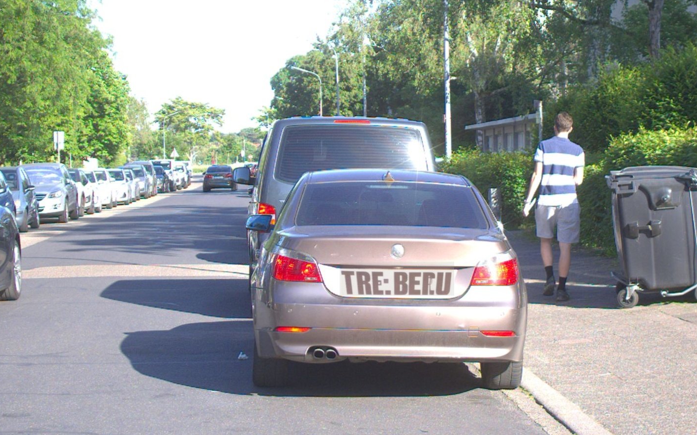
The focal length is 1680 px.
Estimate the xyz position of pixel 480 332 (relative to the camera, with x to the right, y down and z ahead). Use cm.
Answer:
(81, 70, 1031)

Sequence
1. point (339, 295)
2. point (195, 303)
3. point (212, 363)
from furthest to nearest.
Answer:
point (195, 303)
point (212, 363)
point (339, 295)

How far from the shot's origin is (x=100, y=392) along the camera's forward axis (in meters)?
11.0

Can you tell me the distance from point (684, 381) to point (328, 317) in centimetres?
266

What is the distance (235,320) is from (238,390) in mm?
4943

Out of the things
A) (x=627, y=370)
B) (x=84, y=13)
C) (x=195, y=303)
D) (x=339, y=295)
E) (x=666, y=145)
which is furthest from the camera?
(x=84, y=13)

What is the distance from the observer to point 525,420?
33.2 feet

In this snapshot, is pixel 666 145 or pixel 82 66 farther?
pixel 82 66

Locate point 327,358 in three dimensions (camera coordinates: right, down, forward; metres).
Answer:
(-0.13, 0.86, 10.39)

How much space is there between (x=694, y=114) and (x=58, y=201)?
2405 cm

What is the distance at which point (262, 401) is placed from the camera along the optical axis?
10.6 m

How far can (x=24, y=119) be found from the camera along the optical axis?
259ft

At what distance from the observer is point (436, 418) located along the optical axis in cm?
1004

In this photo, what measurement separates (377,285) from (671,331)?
4.59 metres

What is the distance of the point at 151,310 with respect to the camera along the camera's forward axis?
1713cm

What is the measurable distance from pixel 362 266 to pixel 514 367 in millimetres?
1277

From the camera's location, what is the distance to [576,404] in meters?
10.7

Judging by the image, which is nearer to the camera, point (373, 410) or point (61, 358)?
point (373, 410)

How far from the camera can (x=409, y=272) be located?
10266mm

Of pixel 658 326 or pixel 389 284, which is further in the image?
pixel 658 326

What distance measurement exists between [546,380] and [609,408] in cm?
134

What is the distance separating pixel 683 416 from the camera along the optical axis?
994 cm

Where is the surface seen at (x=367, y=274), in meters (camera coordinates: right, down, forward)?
(0.12, 0.34, 10.15)
